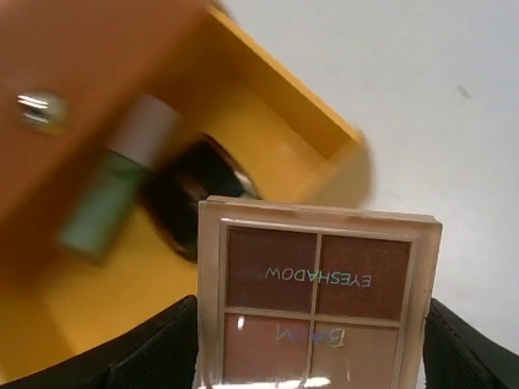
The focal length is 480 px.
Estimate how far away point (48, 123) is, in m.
0.227
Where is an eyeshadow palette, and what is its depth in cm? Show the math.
Position in the image: (317, 311)
Edges: (198, 304), (423, 323)
Size in pixels = √((423 − 198)² + (323 − 304)²) = 226 px
Actual size ≈ 6.7 cm
Depth = focal length × actual size / size in pixels = 480 × 6.7 / 226 = 14.2 cm
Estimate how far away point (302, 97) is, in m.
0.254
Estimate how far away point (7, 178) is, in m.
0.242
